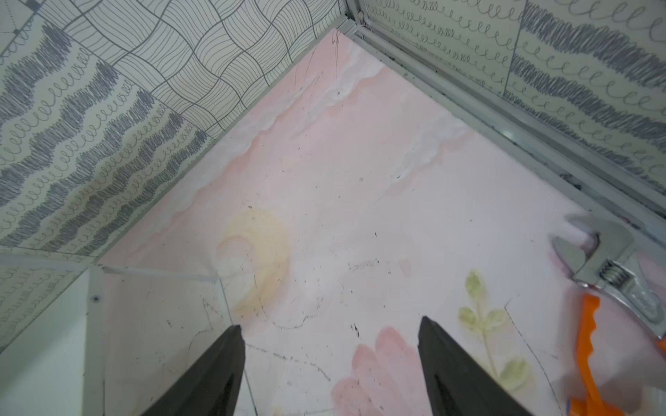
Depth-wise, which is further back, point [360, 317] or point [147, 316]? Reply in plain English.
point [147, 316]

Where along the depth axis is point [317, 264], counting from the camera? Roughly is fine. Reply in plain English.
The camera is 12 in from point [317, 264].

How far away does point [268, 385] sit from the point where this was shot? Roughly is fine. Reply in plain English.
Looks like 11 in.

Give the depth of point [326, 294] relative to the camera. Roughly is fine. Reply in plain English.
I'd estimate 12 in.

